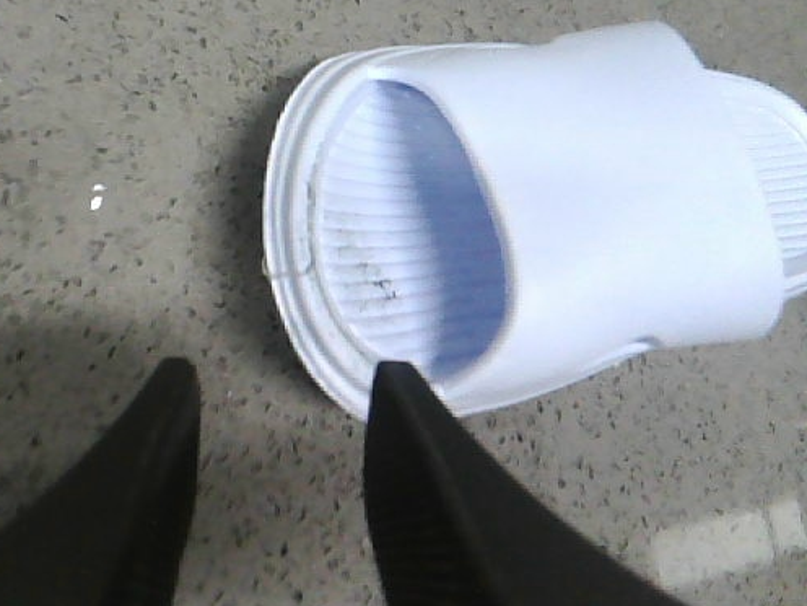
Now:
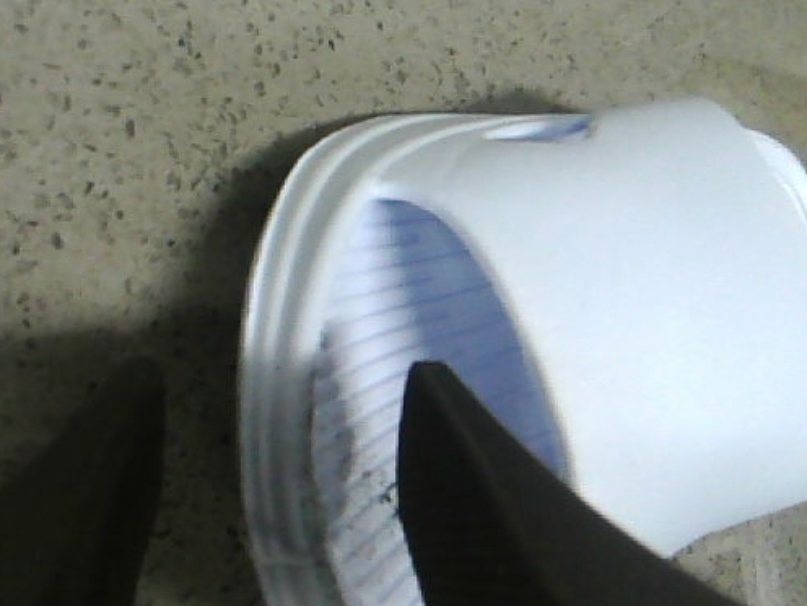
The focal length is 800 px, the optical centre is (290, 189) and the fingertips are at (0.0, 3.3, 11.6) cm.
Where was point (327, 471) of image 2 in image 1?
[327, 247]
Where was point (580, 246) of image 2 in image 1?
[530, 108]
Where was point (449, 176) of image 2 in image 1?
[428, 63]
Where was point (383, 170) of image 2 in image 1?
[378, 62]
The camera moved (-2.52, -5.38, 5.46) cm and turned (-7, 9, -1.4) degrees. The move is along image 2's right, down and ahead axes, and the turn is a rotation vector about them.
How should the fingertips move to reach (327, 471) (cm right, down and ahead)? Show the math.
Match in image 1: (327, 247)
Lens distortion: small
Corrected for the turn = (327, 247) rotated by (7, -9, 1.4) degrees = (201, 148)
Disparity in y = 148 − 471 = -323 px
Pixels from centre = 148 − 189 = -41 px
Depth = (focal length × move down − pixels from centre × move ahead) ÷ disparity = (800 × (-5.38) − (-41) × 5.46) ÷ (-323) = (-4304 − (-223.86)) ÷ (-323) = -4080.14 ÷ (-323) = 12.6 cm
Right of the camera = (x − centre x) × depth ÷ focal length = (327 − 290) × 12.6 ÷ 800 = 0.6 cm
Down from the camera = (y − centre y) × depth ÷ focal length = (471 − 189) × 12.6 ÷ 800 = 4.4 cm
From the fingertips = (right, down, depth) − fingertips = (0.6, 4.4, 12.6) − (0.0, 3.3, 11.6) = (0.6, 1.1, 1.0) cm
Between the fingers? maybe
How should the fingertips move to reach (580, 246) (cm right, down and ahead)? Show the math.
Match in image 1: (530, 108)
Lens distortion: small
Corrected for the turn = (530, 108) rotated by (7, -9, 1.4) degrees = (404, 16)
Disparity in y = 16 − 246 = -230 px
Pixels from centre = 16 − 189 = -173 px
Depth = (focal length × move down − pixels from centre × move ahead) ÷ disparity = (800 × (-5.38) − (-173) × 5.46) ÷ (-230) = (-4304 − (-944.58)) ÷ (-230) = -3359.42 ÷ (-230) = 14.6 cm
Right of the camera = (x − centre x) × depth ÷ focal length = (580 − 290) × 14.6 ÷ 800 = 5.3 cm
Down from the camera = (y − centre y) × depth ÷ focal length = (246 − 189) × 14.6 ÷ 800 = 1.0 cm
From the fingertips = (right, down, depth) − fingertips = (5.3, 1.0, 14.6) − (0.0, 3.3, 11.6) = (5.3, -2.3, 3.0) cm
Between the fingers? no
